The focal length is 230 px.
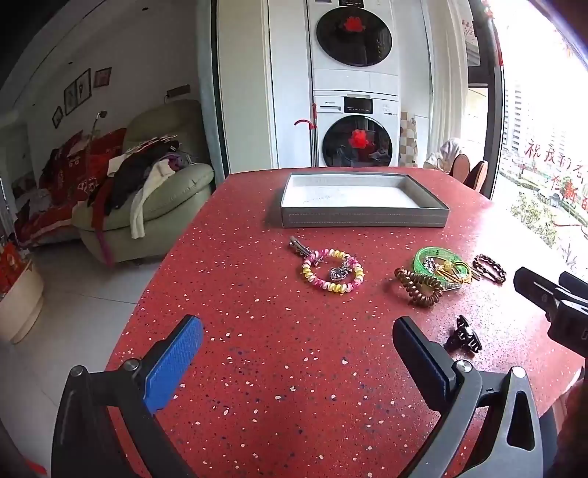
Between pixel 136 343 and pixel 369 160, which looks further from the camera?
pixel 369 160

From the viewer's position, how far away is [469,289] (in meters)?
0.216

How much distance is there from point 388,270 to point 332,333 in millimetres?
117

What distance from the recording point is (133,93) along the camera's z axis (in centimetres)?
146.1

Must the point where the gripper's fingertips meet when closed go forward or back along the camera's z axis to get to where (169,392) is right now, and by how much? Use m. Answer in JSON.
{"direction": "back", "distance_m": 0.062}

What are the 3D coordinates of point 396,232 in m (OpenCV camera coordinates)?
(0.158, -0.030, 0.334)

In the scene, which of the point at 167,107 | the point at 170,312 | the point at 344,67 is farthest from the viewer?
the point at 167,107

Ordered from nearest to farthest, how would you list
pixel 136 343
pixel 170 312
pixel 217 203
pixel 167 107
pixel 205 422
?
pixel 205 422, pixel 136 343, pixel 170 312, pixel 217 203, pixel 167 107

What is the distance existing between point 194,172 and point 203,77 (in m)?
0.586

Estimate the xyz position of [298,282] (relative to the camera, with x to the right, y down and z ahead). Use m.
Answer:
(0.002, 0.035, 0.254)

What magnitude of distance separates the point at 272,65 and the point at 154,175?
1.017m

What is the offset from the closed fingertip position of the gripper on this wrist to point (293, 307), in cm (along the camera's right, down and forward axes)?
(-0.3, 2.1, 9.3)

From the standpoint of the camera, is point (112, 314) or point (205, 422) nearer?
point (205, 422)

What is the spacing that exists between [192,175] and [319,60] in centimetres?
107.5

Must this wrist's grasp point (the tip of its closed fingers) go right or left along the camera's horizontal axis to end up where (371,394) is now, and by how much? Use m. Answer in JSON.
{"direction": "right", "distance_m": 0.057}

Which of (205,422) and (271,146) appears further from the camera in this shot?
(271,146)

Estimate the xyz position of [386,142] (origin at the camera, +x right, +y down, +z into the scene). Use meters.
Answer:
(0.621, -0.753, 1.344)

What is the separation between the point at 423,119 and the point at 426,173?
1.188 m

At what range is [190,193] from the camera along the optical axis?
3.186 ft

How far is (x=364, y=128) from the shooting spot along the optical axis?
4.273 feet

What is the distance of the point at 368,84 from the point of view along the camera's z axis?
112.5 cm

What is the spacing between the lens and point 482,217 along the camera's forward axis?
371 millimetres

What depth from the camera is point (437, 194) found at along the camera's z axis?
480 millimetres

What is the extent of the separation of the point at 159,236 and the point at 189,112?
963 millimetres

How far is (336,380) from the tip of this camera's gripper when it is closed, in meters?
0.077

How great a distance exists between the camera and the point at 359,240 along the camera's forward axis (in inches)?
12.55

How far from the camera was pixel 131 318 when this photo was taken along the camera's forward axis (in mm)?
209
